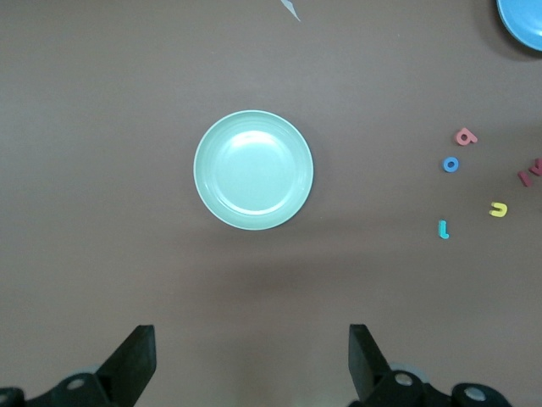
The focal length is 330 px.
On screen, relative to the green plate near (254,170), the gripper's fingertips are lower.
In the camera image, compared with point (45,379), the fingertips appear higher.
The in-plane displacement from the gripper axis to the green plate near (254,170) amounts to 2.3 cm to the left and 9.1 cm up.
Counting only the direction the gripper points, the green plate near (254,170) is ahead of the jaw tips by 40.6 cm.
